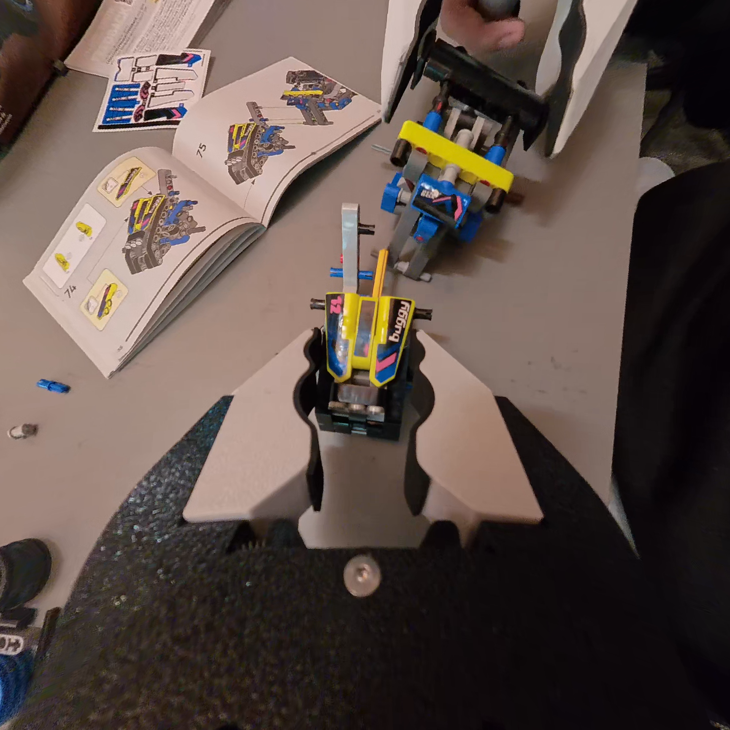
> From where the camera sits, does the surface at (100, 54) lie nearer than the surface at (107, 183)? Write 1 for yes and 0 for no.
0
> depth of the surface at (468, 112)
14.2 cm.
> Looking at this photo, would you say the surface at (6, 115) is nearer to the camera than the surface at (409, 78)? Write 1 for yes and 0 for no.
0
> Next: the surface at (37, 3) or the surface at (452, 270), which is closer to the camera?
The surface at (452, 270).
> How far from the surface at (452, 270) is the surface at (107, 183)?
23.3 cm.
